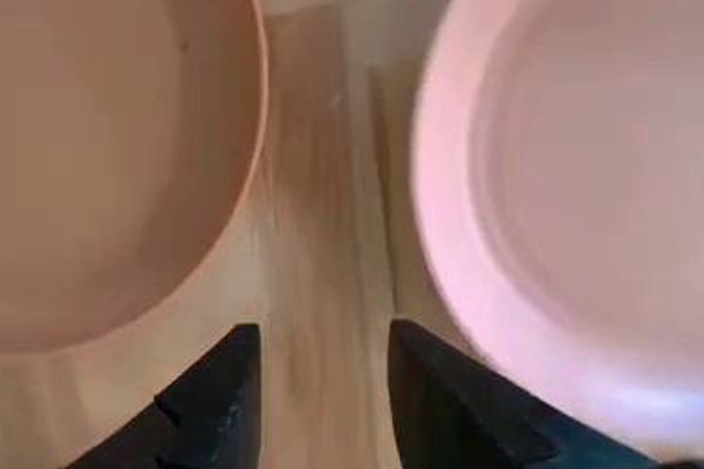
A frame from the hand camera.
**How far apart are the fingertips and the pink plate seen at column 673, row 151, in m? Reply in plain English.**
The pink plate seen at column 673, row 151 is 0.159 m away.

